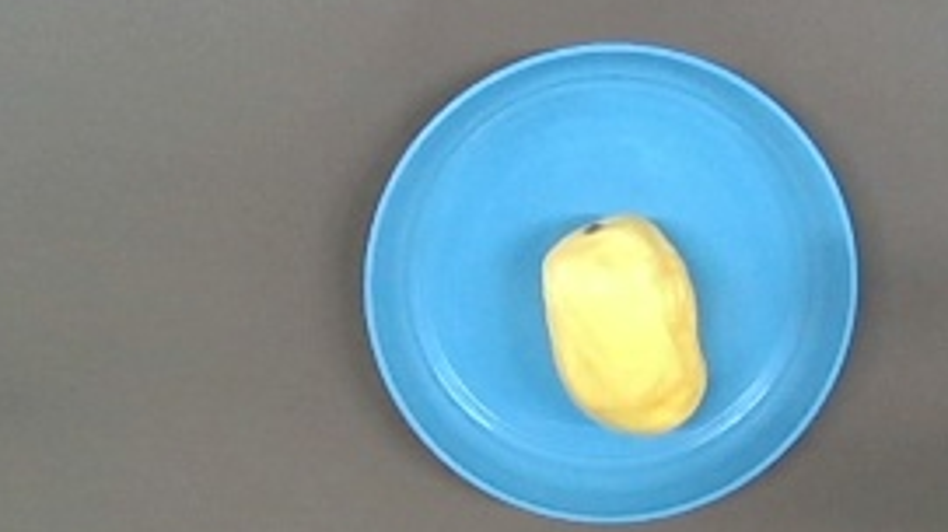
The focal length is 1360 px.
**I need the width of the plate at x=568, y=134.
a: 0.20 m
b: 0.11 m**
a

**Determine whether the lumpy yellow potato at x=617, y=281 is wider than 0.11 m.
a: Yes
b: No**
b

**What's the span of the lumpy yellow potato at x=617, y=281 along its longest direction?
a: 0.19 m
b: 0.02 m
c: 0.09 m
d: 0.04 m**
c

